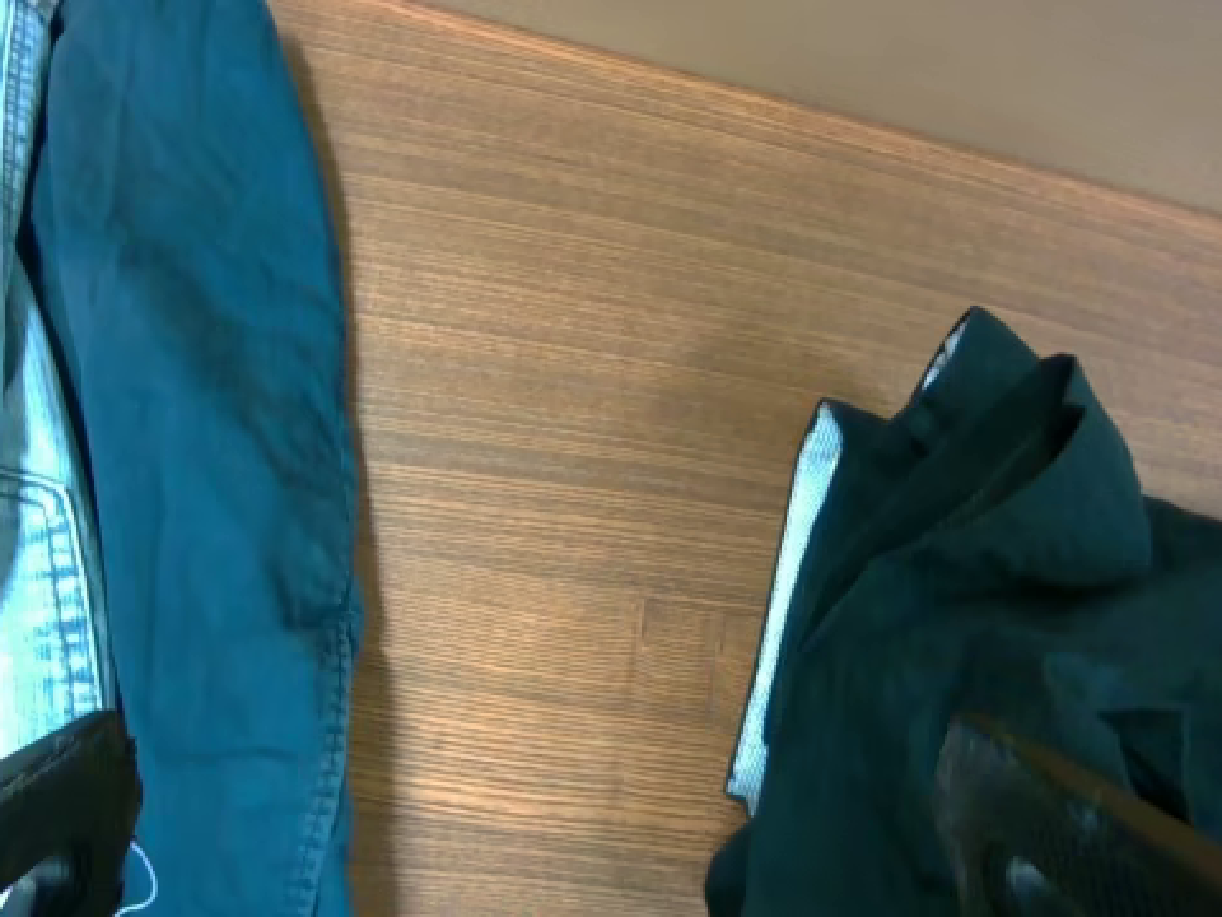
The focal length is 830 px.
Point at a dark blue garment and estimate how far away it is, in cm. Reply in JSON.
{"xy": [189, 278], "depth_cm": 32.3}
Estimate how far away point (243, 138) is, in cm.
35.4
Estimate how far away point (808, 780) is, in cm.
29.7
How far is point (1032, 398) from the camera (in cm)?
29.1
